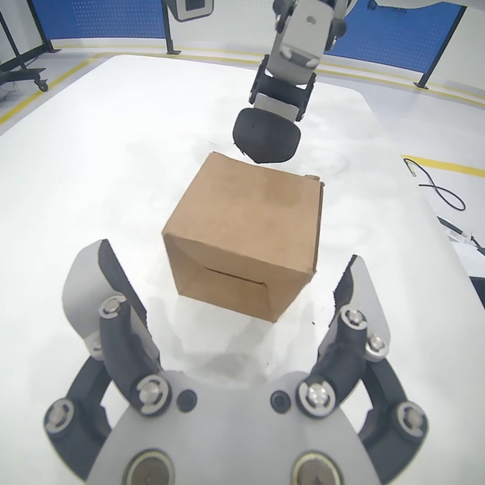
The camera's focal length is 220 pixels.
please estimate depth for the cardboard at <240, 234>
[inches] 4.6 inches
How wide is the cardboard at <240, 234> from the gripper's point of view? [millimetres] 80 millimetres
